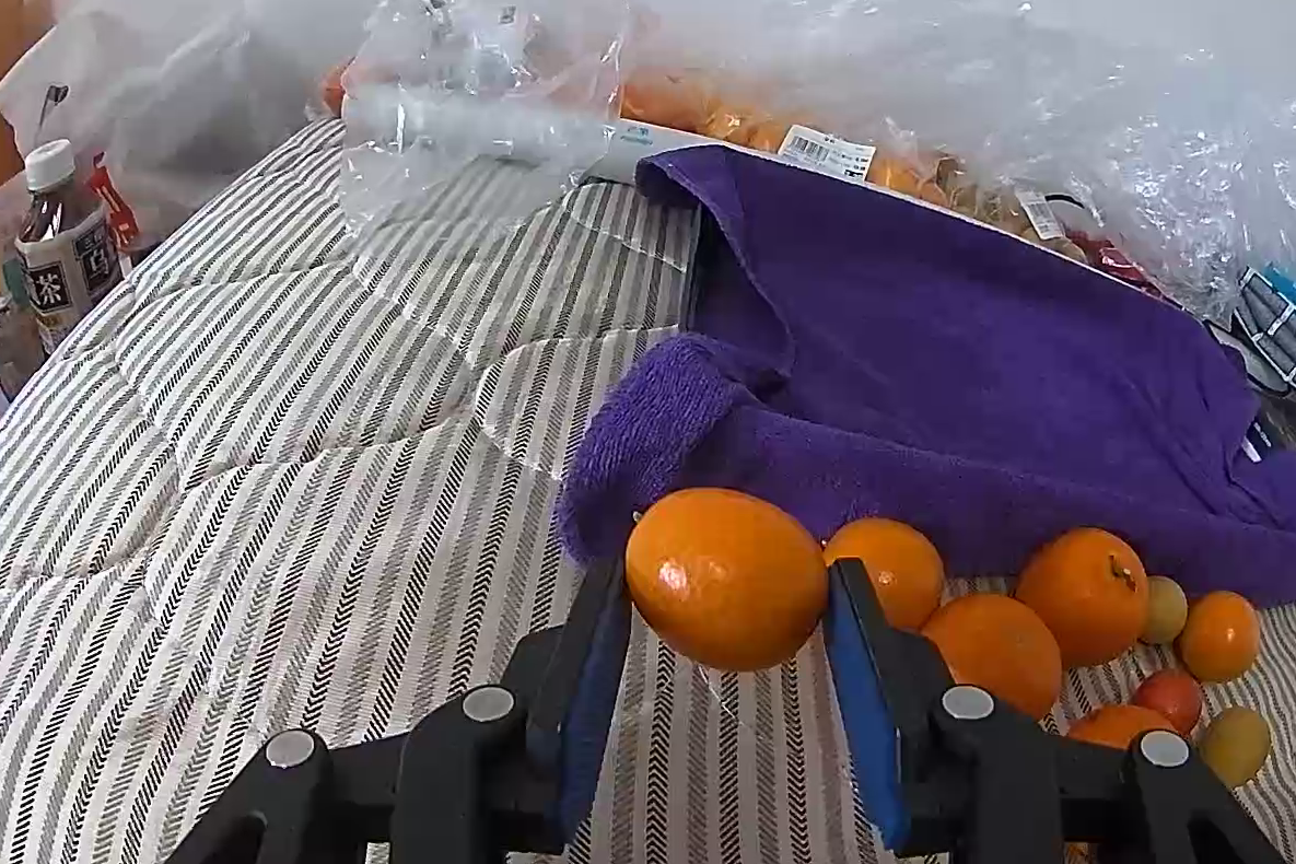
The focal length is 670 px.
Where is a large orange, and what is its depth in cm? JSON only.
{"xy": [726, 575], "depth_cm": 10.5}
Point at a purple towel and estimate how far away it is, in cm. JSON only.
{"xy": [878, 353], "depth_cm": 27.5}
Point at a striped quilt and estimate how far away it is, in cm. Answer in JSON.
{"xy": [271, 497], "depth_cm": 15.3}
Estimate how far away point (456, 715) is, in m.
0.070
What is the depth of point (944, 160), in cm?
43.1
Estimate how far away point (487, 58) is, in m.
0.277
